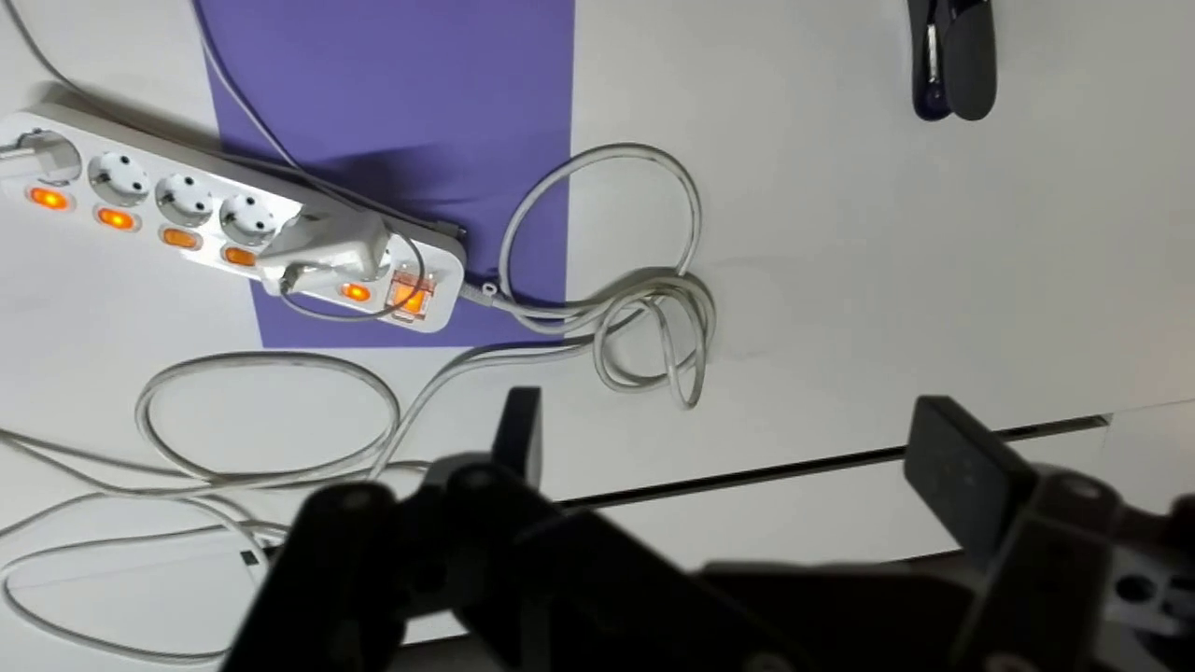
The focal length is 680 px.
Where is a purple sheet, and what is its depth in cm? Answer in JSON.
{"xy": [408, 91], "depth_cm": 50.7}
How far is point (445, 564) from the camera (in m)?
0.11
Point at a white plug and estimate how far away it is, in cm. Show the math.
Pixel: (325, 250)
Opposite edges: (257, 259), (389, 240)
Apparent size = √((389 − 257)² + (259 − 240)²) = 133 px
Physical size ≈ 8.4 cm
Distance from the camera = focal length × physical size / apparent size = 680 × 8.4 / 133 = 42.9 cm
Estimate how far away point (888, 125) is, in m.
0.57
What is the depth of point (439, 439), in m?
0.66
